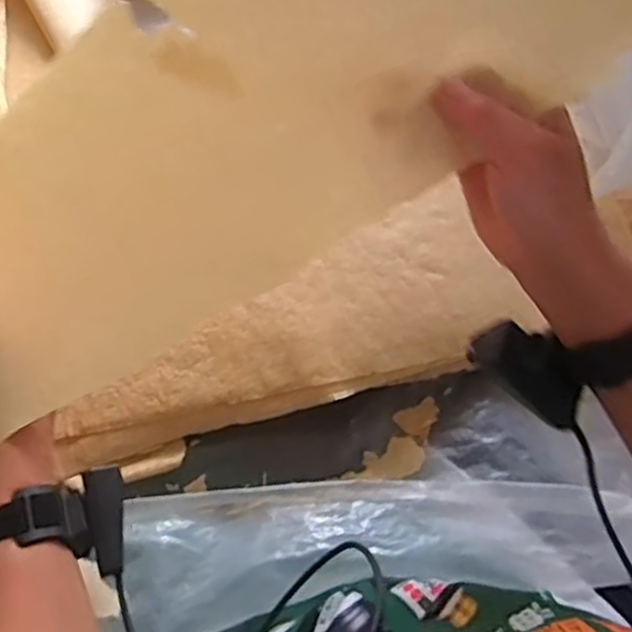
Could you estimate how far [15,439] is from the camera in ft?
1.537

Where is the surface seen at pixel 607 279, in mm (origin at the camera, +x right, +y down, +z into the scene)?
(148, -24, 375)

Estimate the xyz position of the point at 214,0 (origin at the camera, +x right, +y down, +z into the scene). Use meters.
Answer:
(-0.069, -0.219, 0.419)

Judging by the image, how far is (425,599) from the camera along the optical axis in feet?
1.434

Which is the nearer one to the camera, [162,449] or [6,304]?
[6,304]

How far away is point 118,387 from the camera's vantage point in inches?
22.66

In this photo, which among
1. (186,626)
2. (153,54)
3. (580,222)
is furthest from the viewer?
(186,626)

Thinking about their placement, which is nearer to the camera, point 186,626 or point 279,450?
point 186,626

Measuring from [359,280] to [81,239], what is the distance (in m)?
0.272

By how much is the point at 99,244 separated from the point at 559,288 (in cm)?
30.2

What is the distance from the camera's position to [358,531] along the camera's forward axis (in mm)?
565

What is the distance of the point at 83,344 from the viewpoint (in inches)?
18.43

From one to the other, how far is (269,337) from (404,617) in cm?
24.4

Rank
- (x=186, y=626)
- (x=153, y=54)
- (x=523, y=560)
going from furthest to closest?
(x=523, y=560) → (x=186, y=626) → (x=153, y=54)

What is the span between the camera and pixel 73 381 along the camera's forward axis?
18.40 inches

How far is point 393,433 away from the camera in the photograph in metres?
0.654

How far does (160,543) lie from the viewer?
0.549 metres

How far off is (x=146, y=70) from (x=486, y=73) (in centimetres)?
23.9

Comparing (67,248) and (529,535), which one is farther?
(529,535)

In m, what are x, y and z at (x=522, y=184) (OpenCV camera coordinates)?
(0.105, -0.071, 0.355)

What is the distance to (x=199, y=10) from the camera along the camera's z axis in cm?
42.5

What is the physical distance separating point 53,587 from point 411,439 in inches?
13.14

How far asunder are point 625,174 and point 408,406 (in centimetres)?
29.3
